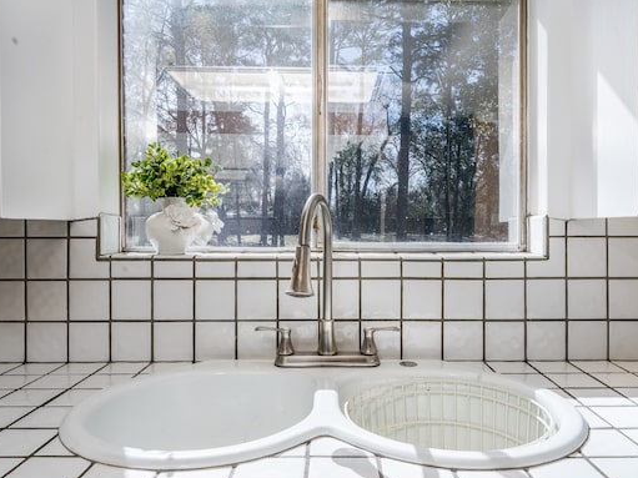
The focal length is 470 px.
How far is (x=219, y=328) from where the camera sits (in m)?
1.24

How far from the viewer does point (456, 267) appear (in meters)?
1.22

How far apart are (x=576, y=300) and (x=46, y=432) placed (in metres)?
1.23

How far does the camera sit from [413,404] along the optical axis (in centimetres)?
107

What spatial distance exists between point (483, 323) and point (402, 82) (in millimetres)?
725

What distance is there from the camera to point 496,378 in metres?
1.04

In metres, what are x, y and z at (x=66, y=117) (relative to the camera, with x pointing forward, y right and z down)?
(1.15, -0.60, -0.29)

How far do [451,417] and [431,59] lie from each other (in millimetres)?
988

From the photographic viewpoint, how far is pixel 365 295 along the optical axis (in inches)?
48.3

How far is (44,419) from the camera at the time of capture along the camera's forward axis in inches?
34.1

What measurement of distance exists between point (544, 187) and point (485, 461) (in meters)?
0.84

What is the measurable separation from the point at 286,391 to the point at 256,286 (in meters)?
0.29

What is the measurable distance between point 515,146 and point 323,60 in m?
0.62

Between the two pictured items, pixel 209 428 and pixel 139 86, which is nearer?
pixel 209 428

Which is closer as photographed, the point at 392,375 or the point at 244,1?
the point at 392,375

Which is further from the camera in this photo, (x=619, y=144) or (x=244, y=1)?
(x=244, y=1)

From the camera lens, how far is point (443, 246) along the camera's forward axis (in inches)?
53.9

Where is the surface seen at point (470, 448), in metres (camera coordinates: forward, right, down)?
(1.03, 0.34, 0.47)

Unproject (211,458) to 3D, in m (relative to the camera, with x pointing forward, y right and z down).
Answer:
(0.68, -0.16, 0.32)

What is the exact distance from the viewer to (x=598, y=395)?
3.13 feet

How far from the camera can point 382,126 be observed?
1371 millimetres
